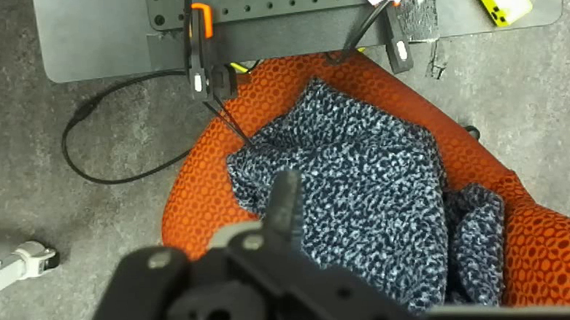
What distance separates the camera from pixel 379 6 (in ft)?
1.853

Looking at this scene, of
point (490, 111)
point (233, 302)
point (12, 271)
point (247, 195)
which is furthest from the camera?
point (12, 271)

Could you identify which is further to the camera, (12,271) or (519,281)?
(12,271)

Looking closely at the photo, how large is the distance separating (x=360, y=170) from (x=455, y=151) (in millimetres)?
201

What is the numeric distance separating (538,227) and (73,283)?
140.8 cm

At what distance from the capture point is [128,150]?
1.534 m

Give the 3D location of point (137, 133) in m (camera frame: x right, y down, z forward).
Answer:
(-0.401, -0.077, 1.518)

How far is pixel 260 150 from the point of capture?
2.666ft

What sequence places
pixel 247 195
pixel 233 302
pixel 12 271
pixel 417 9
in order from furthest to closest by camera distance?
pixel 12 271 → pixel 247 195 → pixel 417 9 → pixel 233 302

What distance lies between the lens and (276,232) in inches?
4.85

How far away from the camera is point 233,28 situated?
629mm

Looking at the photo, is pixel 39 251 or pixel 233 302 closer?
pixel 233 302

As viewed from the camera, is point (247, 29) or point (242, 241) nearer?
point (242, 241)

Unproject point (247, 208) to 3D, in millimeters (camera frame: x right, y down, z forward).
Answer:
(-61, 81, 919)

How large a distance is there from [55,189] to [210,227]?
828 mm

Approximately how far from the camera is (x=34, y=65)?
1536mm

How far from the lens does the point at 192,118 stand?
1486 mm

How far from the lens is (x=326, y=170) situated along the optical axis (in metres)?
0.741

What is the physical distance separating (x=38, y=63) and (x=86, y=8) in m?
0.987

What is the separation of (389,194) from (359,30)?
0.224 metres

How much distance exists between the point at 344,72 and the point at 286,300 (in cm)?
78.3

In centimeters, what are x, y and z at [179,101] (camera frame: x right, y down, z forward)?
(-28.4, -16.0, 148.1)

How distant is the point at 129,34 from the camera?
652 millimetres
